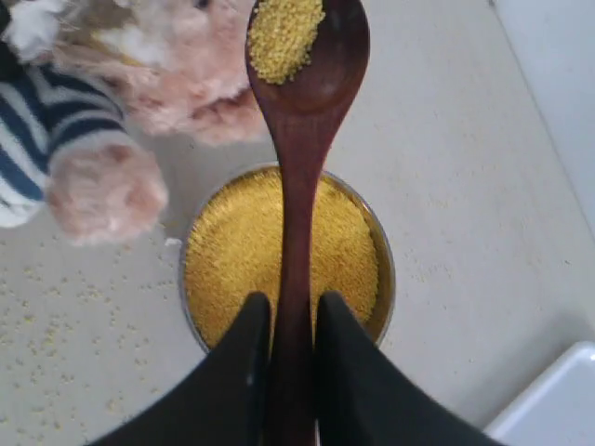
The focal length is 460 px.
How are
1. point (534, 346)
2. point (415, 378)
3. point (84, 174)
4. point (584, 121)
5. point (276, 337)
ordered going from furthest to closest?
point (584, 121) > point (534, 346) > point (415, 378) > point (84, 174) > point (276, 337)

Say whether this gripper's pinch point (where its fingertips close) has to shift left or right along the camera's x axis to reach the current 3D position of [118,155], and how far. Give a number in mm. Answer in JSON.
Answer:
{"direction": "left", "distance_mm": 80}

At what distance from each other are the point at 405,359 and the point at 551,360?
14.7 cm

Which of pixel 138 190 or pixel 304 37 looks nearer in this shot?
pixel 304 37

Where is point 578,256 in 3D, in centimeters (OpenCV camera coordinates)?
(27.3, 5.1, 44.7)

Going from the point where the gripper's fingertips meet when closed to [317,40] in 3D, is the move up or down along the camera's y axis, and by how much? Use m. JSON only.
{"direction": "up", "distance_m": 0.070}

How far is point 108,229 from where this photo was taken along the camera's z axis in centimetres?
19.1

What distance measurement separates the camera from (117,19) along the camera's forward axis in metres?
0.200

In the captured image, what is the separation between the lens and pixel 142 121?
0.220m

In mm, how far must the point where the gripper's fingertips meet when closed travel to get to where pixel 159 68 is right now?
140

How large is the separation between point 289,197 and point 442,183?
336 millimetres

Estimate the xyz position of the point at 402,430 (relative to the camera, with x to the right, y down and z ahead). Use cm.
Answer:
(1.5, 3.2, 6.4)

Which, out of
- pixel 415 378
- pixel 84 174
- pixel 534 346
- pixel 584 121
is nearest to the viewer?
pixel 84 174

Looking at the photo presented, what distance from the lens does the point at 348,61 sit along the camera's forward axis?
0.351ft

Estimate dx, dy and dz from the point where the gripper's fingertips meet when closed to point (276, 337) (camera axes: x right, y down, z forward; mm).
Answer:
(-4, -3, -22)

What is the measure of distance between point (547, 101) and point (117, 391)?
0.466 metres

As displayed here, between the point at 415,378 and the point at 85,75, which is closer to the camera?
the point at 85,75

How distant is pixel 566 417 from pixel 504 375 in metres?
0.072

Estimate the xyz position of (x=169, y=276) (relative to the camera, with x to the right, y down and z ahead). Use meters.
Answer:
(-0.088, 0.050, 0.319)

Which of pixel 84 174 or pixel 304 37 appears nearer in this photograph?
pixel 304 37

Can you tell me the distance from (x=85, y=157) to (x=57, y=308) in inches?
5.46

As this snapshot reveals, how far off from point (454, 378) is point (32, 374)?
0.303m

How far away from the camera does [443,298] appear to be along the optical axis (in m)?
0.386

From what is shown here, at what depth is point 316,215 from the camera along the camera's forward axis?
0.311 m

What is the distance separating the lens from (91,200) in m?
0.195

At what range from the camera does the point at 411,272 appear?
1.252ft

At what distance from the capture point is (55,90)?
206mm
